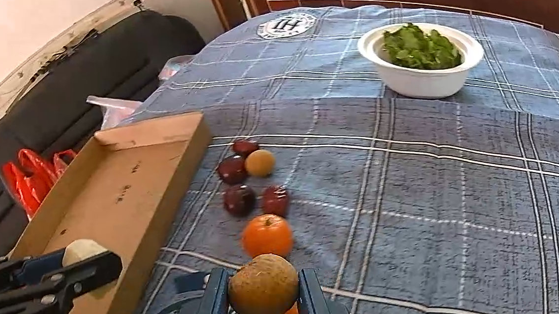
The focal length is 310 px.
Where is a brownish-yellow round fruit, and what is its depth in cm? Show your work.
Position in the image: (265, 288)
Endpoints: (242, 267), (287, 311)
Size in pixels = √((287 - 242)² + (311 - 267)²) = 63 px
True size ≈ 2.3 cm
Depth = focal length × true size / size in pixels = 310 × 2.3 / 63 = 11.3 cm
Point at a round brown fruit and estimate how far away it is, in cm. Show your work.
Position in the image: (240, 199)
Endpoints: (223, 200), (255, 200)
Size in pixels = 255 - 223 = 32 px
True size ≈ 2.7 cm
Depth = focal length × true size / size in pixels = 310 × 2.7 / 32 = 26.2 cm
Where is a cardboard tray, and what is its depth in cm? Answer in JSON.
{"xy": [119, 194], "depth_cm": 33.8}
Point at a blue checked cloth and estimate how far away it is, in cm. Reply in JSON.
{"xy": [482, 221], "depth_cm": 18.2}
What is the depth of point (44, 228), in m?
0.32
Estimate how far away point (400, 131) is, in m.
0.27
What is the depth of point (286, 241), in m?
0.21
